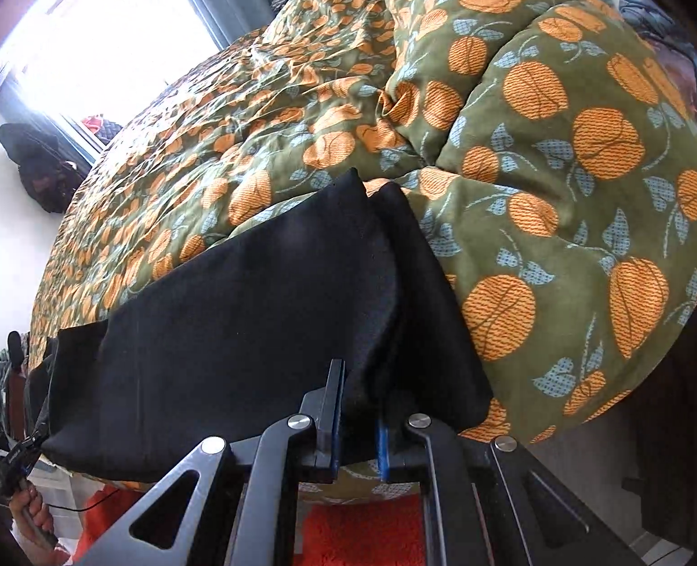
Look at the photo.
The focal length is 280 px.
> Need depth of the spot at column 422, row 300 from the camera. Give it in cm. Number only.
11.1
> 7 centimeters: is the spot at column 521, row 170 farther than that from the camera? Write 1 for yes and 0 for no.
1
> Less than 90 centimeters between the lens and the spot at column 228, row 106? Write 1 for yes and 0 for no.
1
